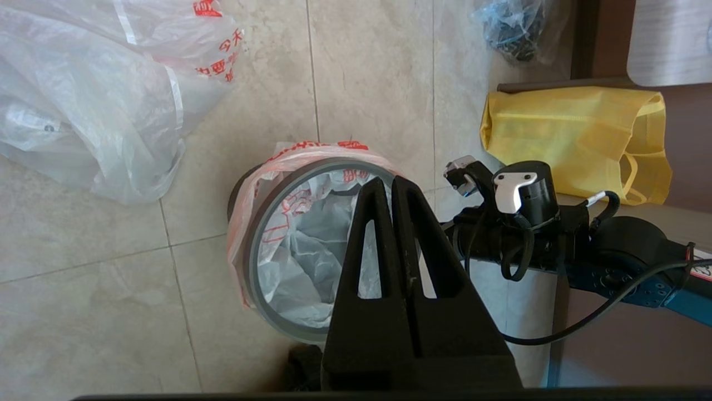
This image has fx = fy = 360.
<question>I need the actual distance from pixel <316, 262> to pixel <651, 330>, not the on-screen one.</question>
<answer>~1055mm</answer>
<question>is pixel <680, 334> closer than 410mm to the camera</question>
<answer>No</answer>
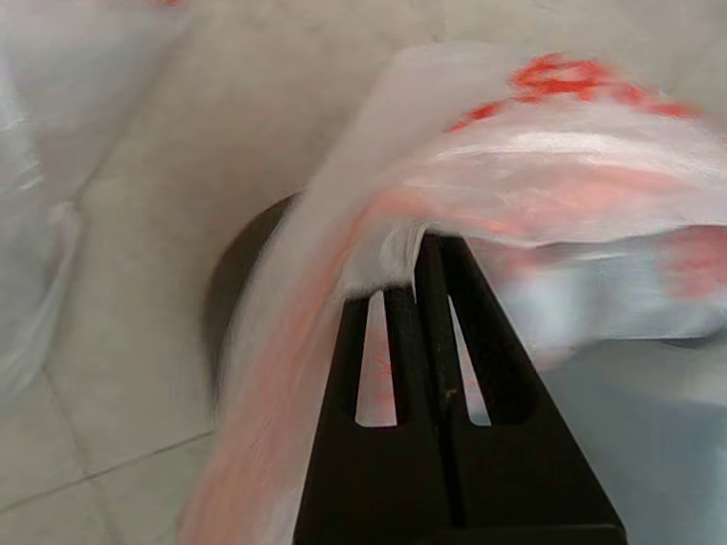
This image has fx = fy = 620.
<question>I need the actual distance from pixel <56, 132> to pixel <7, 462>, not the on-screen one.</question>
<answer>~241mm</answer>
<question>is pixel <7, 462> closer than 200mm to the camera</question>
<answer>No</answer>
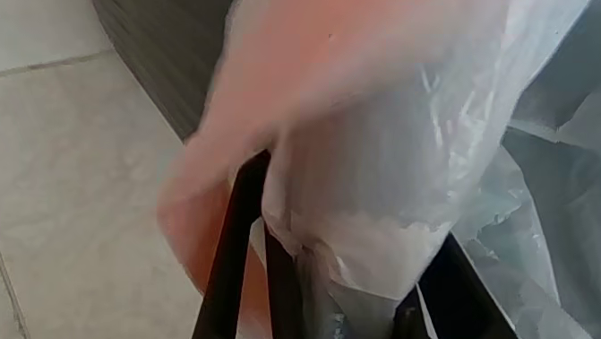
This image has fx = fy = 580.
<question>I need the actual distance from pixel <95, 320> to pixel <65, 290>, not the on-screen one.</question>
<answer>~37mm</answer>
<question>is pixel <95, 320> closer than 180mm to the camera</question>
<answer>No</answer>
